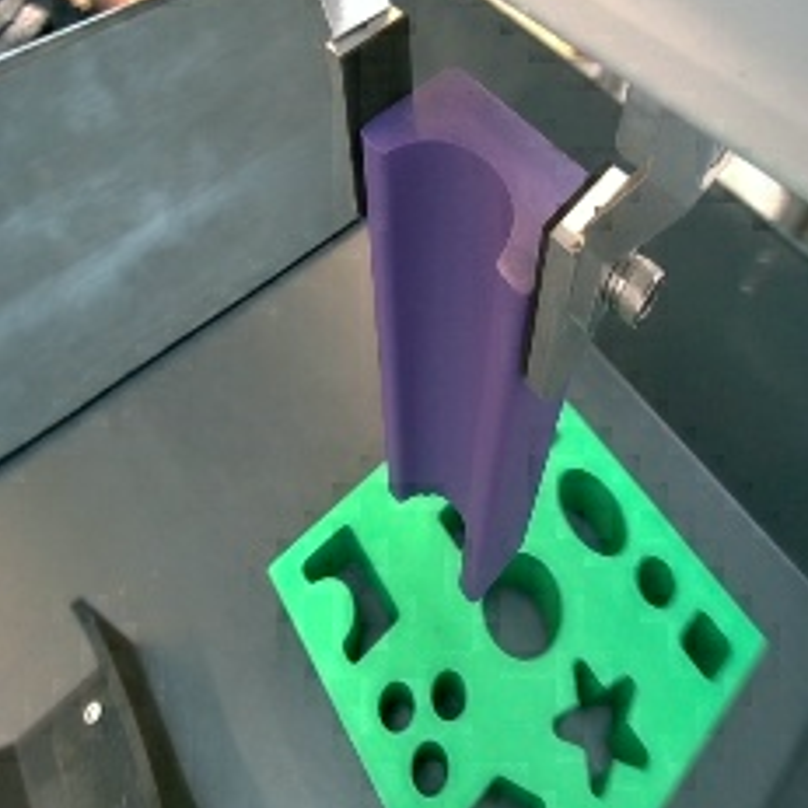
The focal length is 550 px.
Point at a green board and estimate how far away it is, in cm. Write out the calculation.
Position in the image: (599, 666)
Edges: (367, 764), (664, 519)
Span in pixels = √((664 − 367)² + (764 − 519)²) = 385 px
True span ≈ 22.8 cm
Distance = focal length × true span / span in pixels = 550 × 22.8 / 385 = 32.6 cm
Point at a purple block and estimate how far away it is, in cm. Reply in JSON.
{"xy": [459, 190], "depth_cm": 14.3}
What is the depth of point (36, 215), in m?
0.444
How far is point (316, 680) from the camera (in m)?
0.375
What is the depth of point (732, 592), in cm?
40.6
